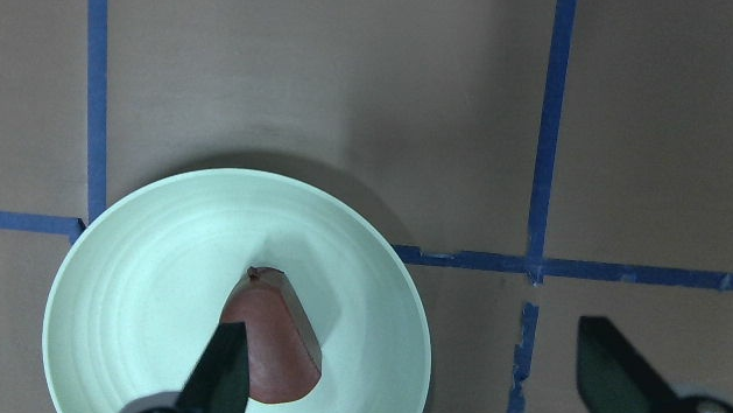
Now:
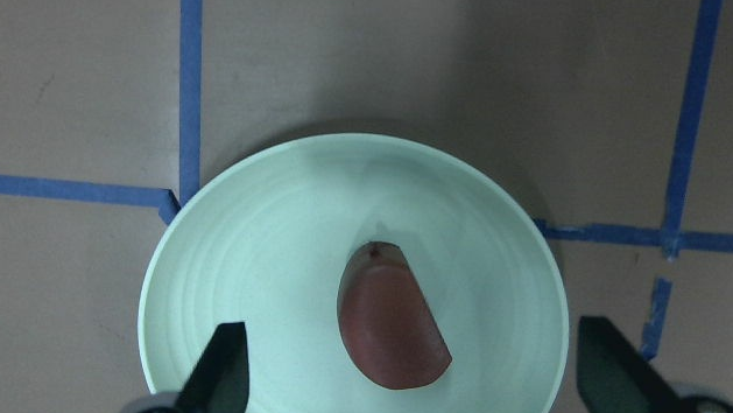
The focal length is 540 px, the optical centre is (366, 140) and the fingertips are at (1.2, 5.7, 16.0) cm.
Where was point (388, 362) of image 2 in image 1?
[263, 378]
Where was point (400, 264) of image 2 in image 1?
[274, 287]
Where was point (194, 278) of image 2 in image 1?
[98, 300]
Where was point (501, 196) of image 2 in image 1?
[367, 228]
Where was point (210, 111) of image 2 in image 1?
[115, 147]
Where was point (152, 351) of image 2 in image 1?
[57, 369]
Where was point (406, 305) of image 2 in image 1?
[275, 324]
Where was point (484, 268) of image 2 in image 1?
[362, 293]
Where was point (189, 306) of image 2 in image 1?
[94, 326]
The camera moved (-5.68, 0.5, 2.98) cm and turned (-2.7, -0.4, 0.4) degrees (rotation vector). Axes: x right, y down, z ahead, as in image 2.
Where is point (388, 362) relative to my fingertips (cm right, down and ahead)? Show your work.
In image 1: (263, 378)
Lens distortion: small
With the camera's turn undone = (263, 378) rotated by (2.7, 0.4, -0.4) degrees = (270, 349)
Shift in x = 270 − 388 = -118 px
Pixels from centre = 270 − 366 = -96 px
Depth = (focal length × move right − pixels from centre × move ahead) ÷ shift = (540 × (-5.68) − (-96) × 2.98) ÷ (-118) = (-3067.2 − (-286.08)) ÷ (-118) = -2781.12 ÷ (-118) = 23.6 cm
Right of the camera = (x − centre x) × depth ÷ focal length = (388 − 366) × 23.6 ÷ 540 = 1.0 cm
Down from the camera = (y − centre y) × depth ÷ focal length = (362 − 140) × 23.6 ÷ 540 = 9.7 cm
From the fingertips = (right, down, depth) − fingertips = (1.0, 9.7, 23.6) − (1.2, 5.7, 16.0) = (-0.2, 4.0, 7.6) cm
Would closing now pinch that exact spot? no
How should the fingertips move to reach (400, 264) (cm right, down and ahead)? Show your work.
In image 1: (274, 287)
Lens distortion: small
With the camera's turn undone = (274, 287) rotated by (2.7, 0.4, -0.4) degrees = (280, 260)
Shift in x = 280 − 400 = -120 px
Pixels from centre = 280 − 366 = -86 px
Depth = (focal length × move right − pixels from centre × move ahead) ÷ shift = (540 × (-5.68) − (-86) × 2.98) ÷ (-120) = (-3067.2 − (-256.28)) ÷ (-120) = -2810.92 ÷ (-120) = 23.4 cm
Right of the camera = (x − centre x) × depth ÷ focal length = (400 − 366) × 23.4 ÷ 540 = 1.5 cm
Down from the camera = (y − centre y) × depth ÷ focal length = (264 − 140) × 23.4 ÷ 540 = 5.4 cm
From the fingertips = (right, down, depth) − fingertips = (1.5, 5.4, 23.4) − (1.2, 5.7, 16.0) = (0.3, -0.3, 7.4) cm
Would closing now pinch that exact spot? no
